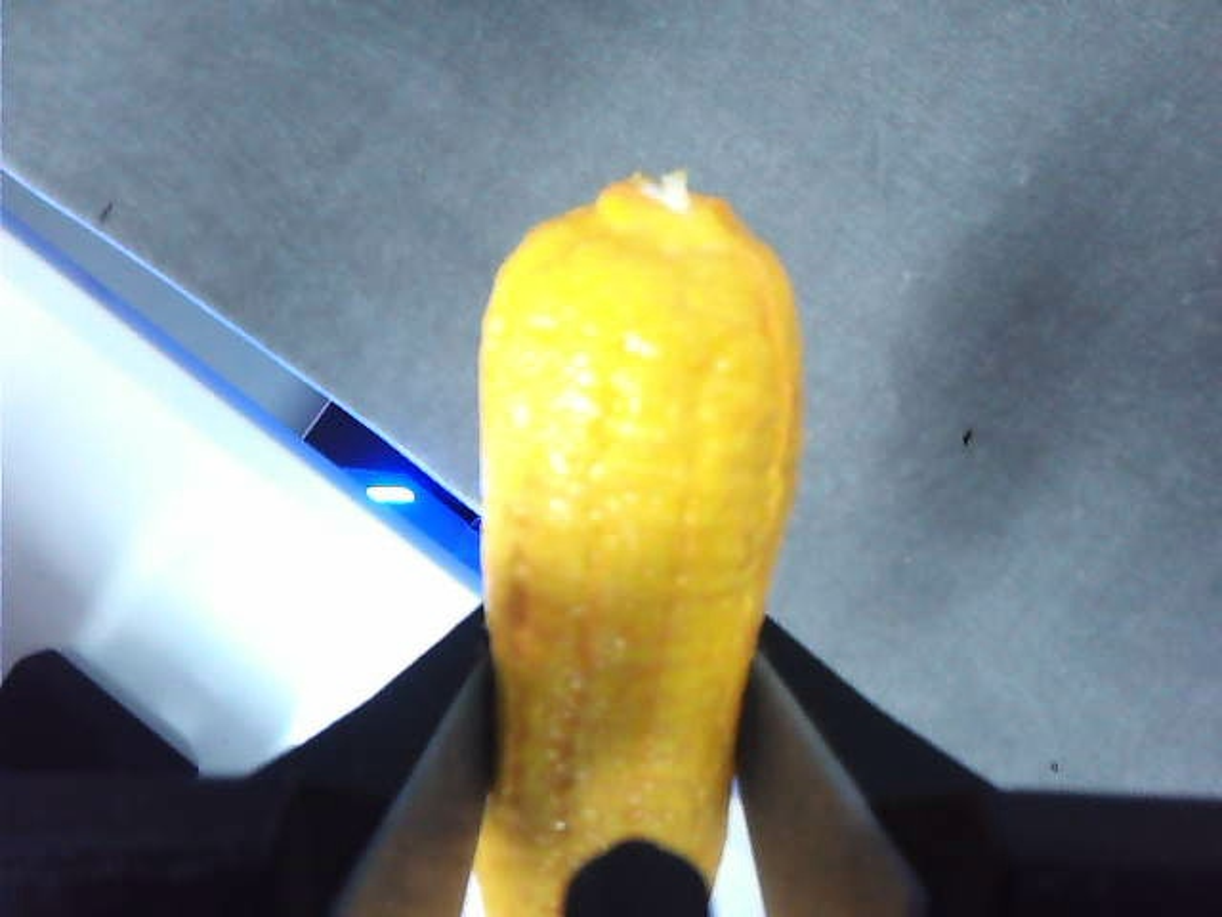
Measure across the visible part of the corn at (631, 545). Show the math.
Physical size ≈ 3.6 cm
Edge pixels: (483, 544), (777, 547)
Apparent size = √((777 − 483)² + (547 − 544)²) = 294 px
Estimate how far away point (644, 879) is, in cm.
8.8
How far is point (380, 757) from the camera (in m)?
0.083
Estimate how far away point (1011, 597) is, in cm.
31.9
